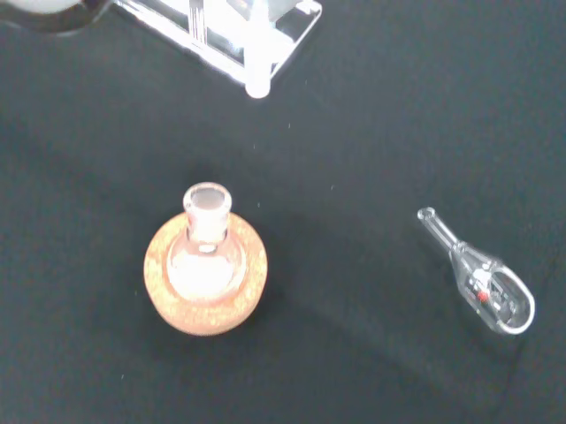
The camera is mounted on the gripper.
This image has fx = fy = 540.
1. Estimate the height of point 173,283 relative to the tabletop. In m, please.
0.032
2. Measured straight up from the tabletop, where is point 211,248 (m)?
0.052
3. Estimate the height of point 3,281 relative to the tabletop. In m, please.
0.000
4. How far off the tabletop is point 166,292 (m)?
0.029
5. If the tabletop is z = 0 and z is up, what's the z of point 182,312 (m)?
0.027
